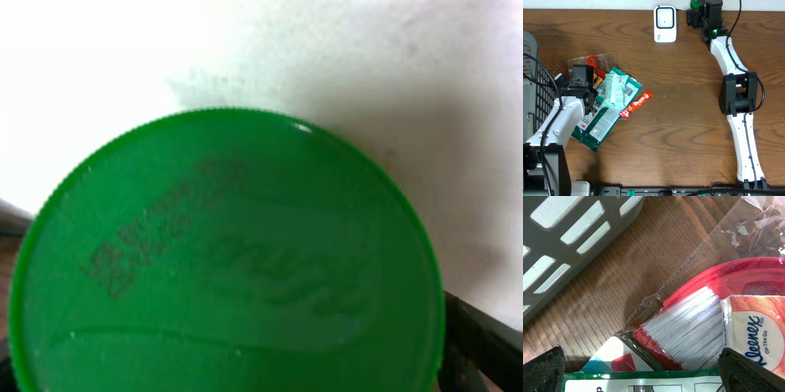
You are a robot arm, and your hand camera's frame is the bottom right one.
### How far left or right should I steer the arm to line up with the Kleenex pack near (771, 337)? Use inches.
Right 3.1 in.

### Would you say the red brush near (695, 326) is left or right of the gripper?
Right.

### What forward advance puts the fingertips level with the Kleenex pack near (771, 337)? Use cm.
1.3 cm.

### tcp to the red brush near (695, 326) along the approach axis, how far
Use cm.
4.8 cm.

